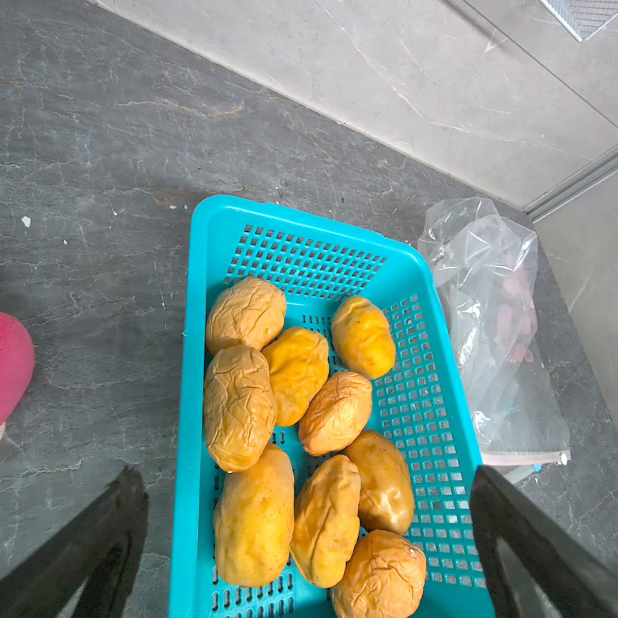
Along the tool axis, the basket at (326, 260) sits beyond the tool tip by 0.287 m.
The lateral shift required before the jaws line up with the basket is 0.018 m right.
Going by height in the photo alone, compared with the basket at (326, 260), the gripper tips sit lower.
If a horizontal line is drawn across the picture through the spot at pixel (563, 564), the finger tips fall above it.
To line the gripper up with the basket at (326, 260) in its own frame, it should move 0.018 m right and 0.050 m down.
